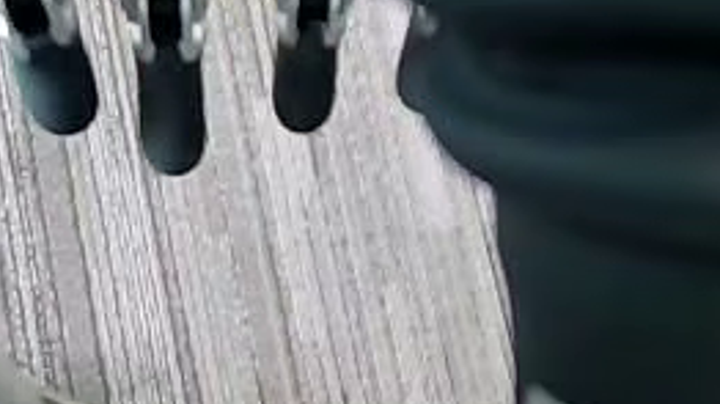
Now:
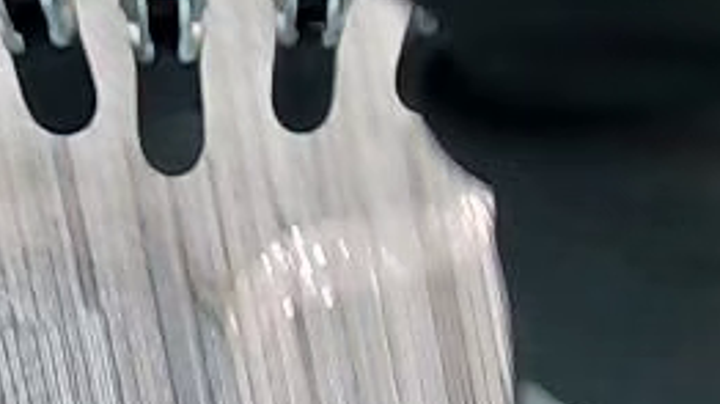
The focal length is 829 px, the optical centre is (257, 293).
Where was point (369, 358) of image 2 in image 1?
out of view
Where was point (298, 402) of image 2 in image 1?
out of view
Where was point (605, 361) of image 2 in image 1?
on the gripper
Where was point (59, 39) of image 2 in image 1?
on the gripper
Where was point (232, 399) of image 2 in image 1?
out of view
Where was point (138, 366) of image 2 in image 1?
out of view
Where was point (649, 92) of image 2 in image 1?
on the gripper
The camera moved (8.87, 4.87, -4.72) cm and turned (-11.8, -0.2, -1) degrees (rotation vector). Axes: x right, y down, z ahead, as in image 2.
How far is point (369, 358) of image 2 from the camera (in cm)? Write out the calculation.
Match in image 1: out of view, so can't triangulate
Estimated depth: about 61.6 cm
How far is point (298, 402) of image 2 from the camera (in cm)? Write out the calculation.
Match in image 1: out of view, so can't triangulate
Estimated depth: about 59.1 cm
